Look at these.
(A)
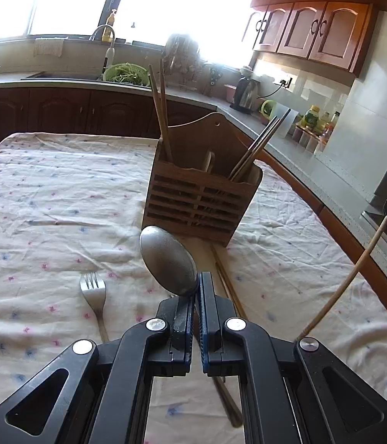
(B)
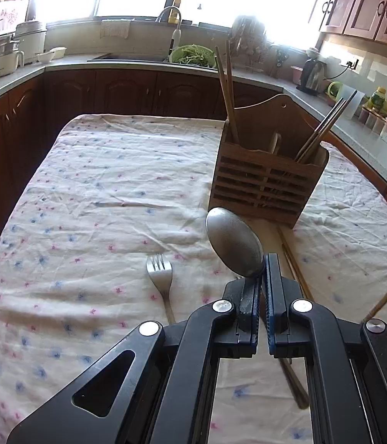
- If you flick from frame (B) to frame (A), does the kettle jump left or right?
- Left
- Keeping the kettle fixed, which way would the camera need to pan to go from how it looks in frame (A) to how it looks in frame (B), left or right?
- Left
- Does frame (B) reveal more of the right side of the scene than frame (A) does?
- No
